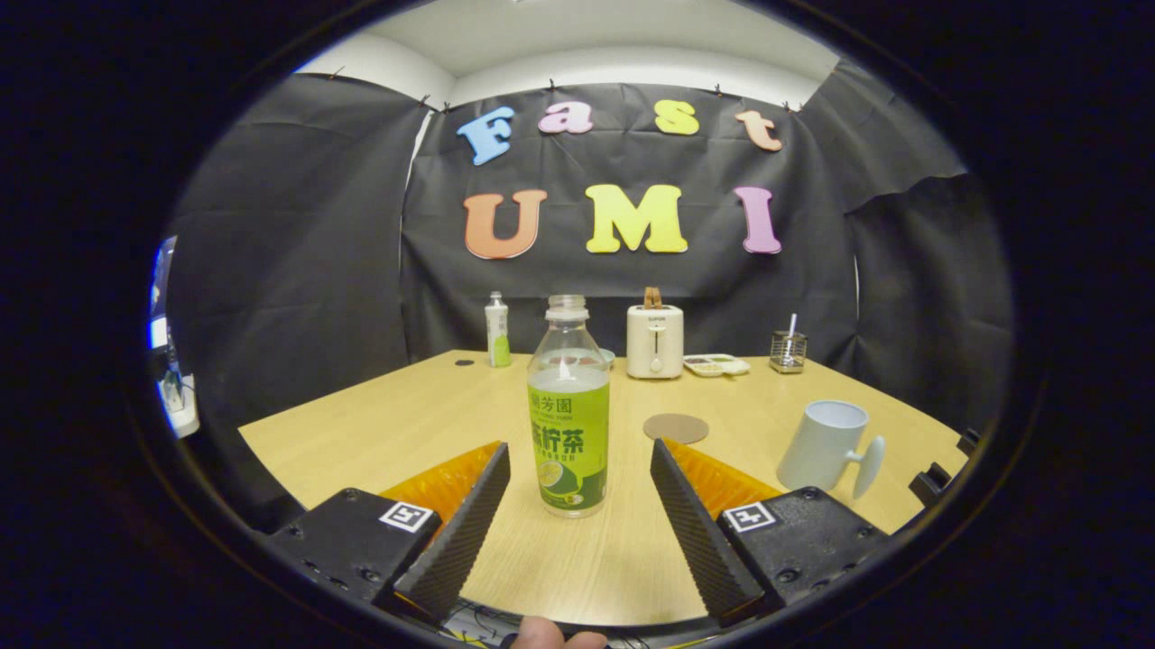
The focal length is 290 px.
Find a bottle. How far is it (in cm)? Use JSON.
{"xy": [567, 363], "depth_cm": 17.9}
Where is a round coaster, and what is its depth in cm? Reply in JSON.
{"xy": [683, 429], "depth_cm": 35.0}
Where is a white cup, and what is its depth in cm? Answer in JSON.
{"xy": [808, 461], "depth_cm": 17.4}
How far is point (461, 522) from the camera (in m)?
0.069
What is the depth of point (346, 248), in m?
0.621
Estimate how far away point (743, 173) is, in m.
0.851
